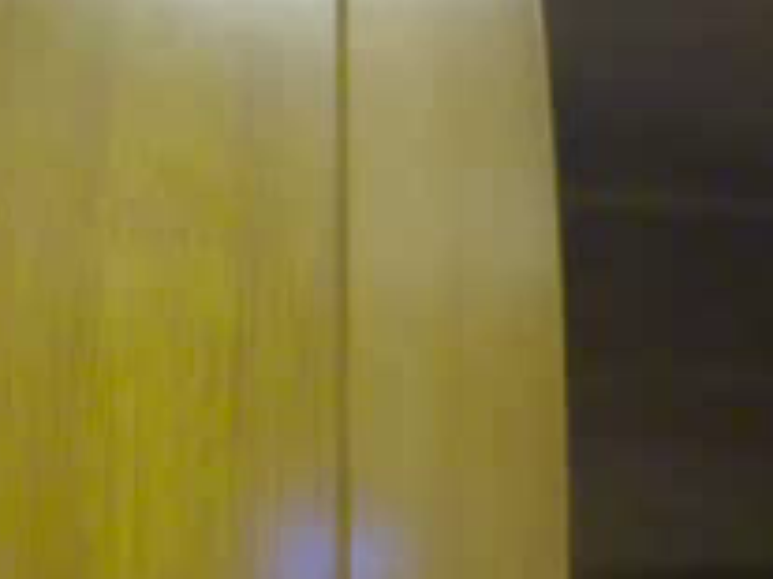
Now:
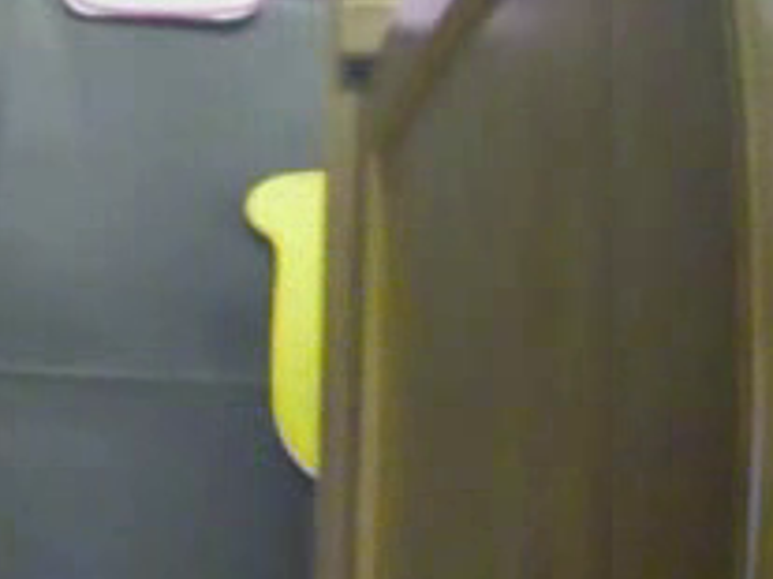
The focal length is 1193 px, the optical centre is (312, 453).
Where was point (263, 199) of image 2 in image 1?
out of view
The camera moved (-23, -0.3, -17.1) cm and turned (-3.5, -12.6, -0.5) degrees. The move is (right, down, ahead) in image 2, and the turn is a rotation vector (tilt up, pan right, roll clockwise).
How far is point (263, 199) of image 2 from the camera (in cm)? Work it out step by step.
Match in image 1: out of view, so can't triangulate
Depth ~ 97.3 cm
